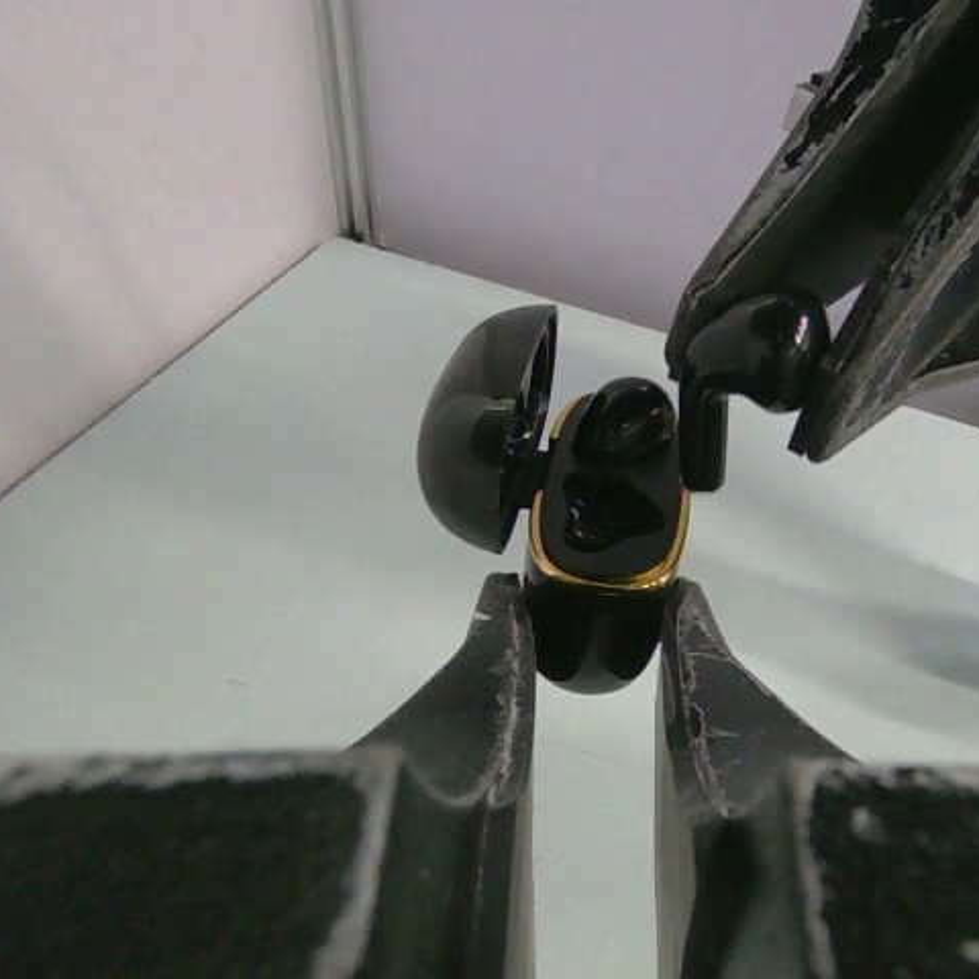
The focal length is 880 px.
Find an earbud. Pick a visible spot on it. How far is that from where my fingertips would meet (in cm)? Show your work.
Where the fingertips would meet: pixel (610, 603), depth ≈ 14.9 cm
Earbud: pixel (755, 355), depth ≈ 10.1 cm
Forward = object depth - fingertip depth = 10.1 - 14.9 = -4.8 cm
Right of the fingertips ≈ 1.7 cm
Down from the fingertips ≈ -3.4 cm
Distance = sqrt(forward^2 + right^2 + down^2) = sqrt((-4.8)^2 + 1.7^2 + (-3.4)^2) = 6.1 cm
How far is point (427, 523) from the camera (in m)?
0.64
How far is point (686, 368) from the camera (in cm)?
10.7
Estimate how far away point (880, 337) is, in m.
0.10
